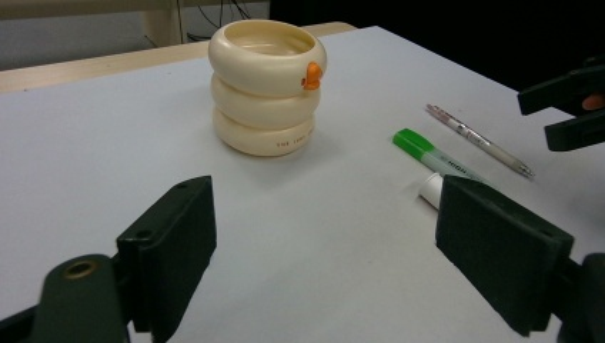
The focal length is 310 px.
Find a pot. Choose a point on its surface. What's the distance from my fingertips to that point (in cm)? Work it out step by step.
Where the fingertips would meet: at (328, 192), depth ≈ 11.4 cm
Pot: at (264, 86), depth ≈ 24.3 cm
Ahead = object depth - fingertip depth = 24.3 - 11.4 = 12.9 cm
Right of the fingertips ≈ -3.9 cm
Down from the fingertips ≈ -7.4 cm
Straight-line distance = √(ahead² + right² + down²) = √(12.9² + (-3.9)² + (-7.4)²) = 15.4 cm
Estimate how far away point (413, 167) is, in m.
0.321
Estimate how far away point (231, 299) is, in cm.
19.7
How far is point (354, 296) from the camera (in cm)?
21.0
